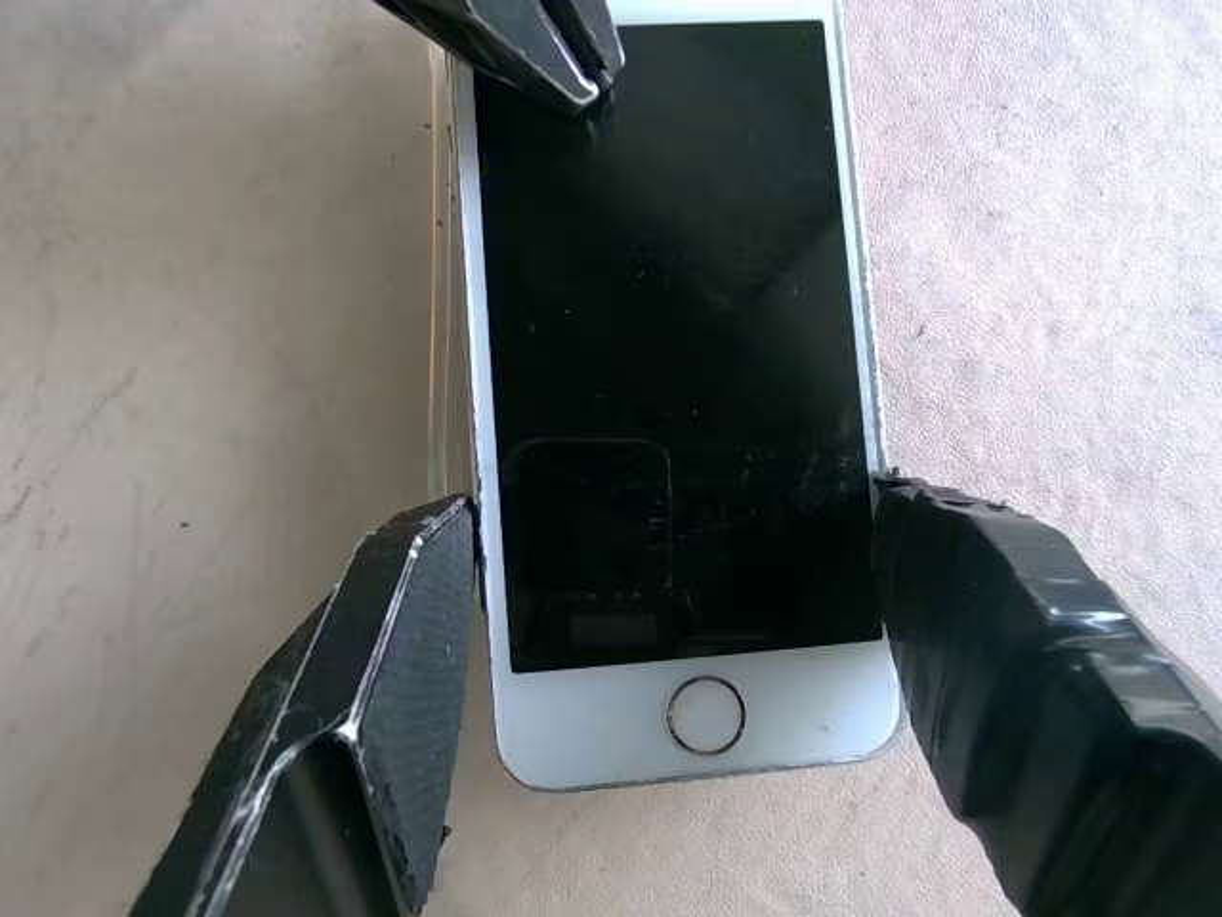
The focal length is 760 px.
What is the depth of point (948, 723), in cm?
7.7
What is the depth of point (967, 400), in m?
0.127
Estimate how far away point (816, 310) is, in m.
0.101
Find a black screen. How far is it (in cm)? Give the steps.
Position in the image: (673, 365)
Endpoints: (492, 356), (852, 329)
Size in pixels = √((852 - 492)² + (356 - 329)²) = 361 px
True size ≈ 4.8 cm
Depth = focal length · true size / size in pixels = 760 · 4.8 / 361 = 10.1 cm
